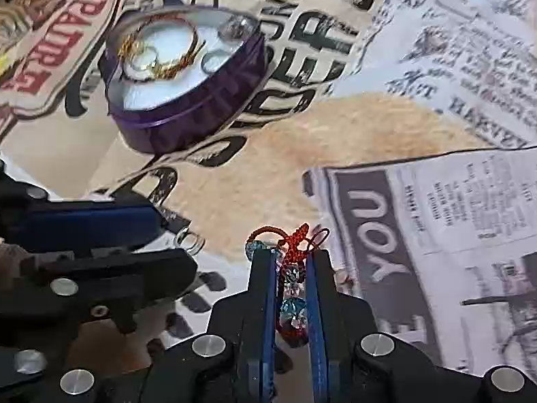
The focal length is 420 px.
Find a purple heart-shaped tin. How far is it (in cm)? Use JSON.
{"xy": [188, 127], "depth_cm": 22.3}
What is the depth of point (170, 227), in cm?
16.1
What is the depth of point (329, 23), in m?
0.264
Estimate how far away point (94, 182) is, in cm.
21.5
